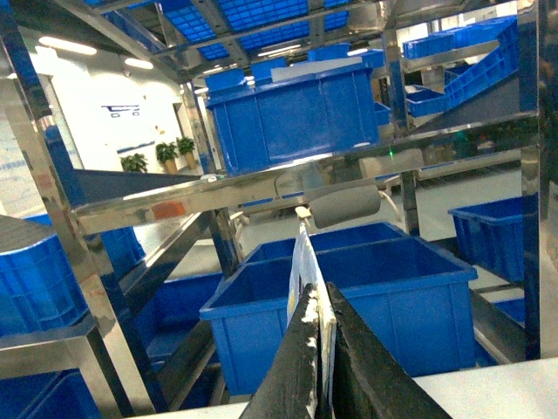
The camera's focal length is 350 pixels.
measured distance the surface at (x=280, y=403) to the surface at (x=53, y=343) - 25.5 inches.
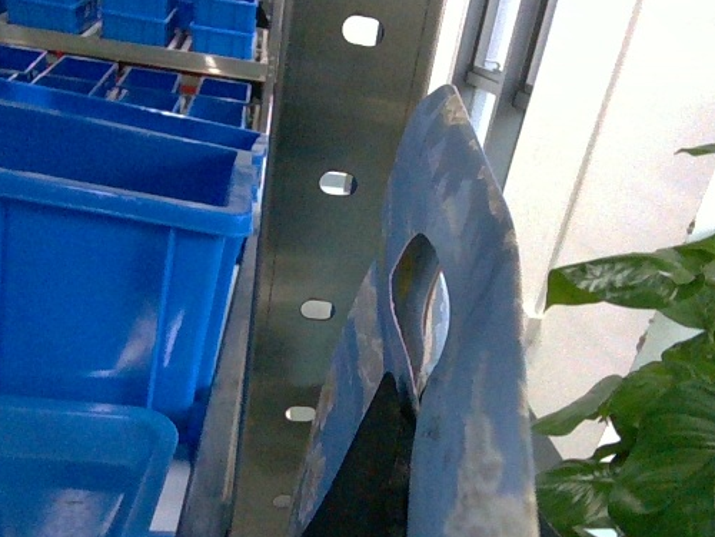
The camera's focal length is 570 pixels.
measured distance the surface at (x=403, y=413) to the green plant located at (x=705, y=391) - 35.0 inches.
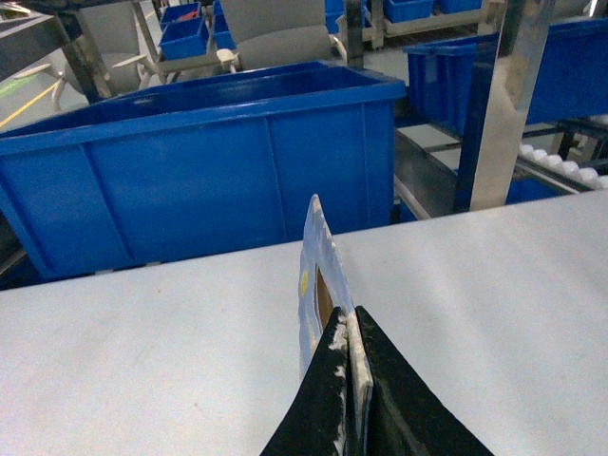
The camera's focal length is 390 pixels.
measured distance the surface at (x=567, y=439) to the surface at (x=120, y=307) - 14.0 inches.
